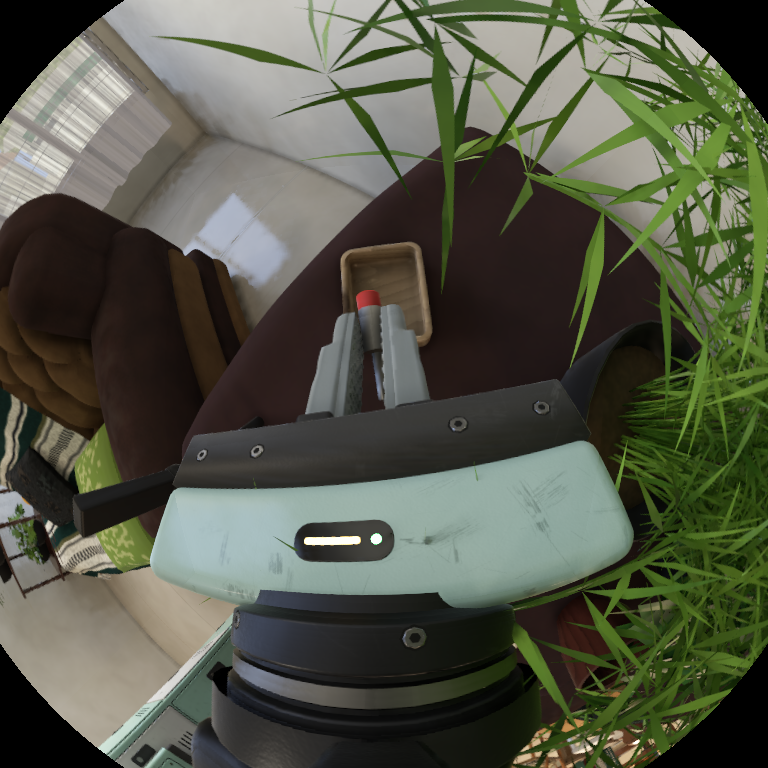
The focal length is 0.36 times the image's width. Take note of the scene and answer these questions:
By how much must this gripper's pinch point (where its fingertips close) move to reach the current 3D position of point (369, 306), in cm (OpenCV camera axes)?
(-0.1, -0.9, -0.4)

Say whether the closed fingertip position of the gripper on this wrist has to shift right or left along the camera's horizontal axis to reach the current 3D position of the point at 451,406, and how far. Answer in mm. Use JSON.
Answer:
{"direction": "right", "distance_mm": 22}

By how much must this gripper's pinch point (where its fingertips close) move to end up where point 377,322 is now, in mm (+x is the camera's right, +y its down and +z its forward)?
(3, 0, -4)

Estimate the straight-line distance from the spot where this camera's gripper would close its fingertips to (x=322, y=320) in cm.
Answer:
11.7

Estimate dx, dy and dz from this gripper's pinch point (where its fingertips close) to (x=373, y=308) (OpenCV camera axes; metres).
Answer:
(0.001, -0.008, -0.004)

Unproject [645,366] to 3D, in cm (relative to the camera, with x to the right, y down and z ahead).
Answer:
(20.4, -1.4, 15.0)

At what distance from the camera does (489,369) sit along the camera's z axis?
23.5cm

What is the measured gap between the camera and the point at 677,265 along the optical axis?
0.909 feet

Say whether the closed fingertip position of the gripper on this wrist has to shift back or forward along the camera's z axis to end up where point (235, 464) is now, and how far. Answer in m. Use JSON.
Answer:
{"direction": "back", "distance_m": 0.086}

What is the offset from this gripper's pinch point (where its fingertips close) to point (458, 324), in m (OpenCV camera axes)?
(0.073, -0.021, 0.090)

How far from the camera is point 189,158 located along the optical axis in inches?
44.04

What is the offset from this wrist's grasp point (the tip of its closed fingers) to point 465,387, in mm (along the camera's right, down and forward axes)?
(78, 35, 88)

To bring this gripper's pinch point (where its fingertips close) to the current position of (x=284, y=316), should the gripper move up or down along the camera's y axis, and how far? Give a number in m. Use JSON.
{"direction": "up", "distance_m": 0.032}

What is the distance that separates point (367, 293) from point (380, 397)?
0.06 metres

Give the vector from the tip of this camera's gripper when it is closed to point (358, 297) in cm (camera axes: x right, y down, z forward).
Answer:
(-0.8, -1.6, -0.1)

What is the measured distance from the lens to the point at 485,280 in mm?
238

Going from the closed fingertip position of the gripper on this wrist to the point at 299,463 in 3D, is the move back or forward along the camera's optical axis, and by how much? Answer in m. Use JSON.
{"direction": "back", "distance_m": 0.088}

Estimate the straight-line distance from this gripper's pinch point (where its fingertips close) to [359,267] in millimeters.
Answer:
124
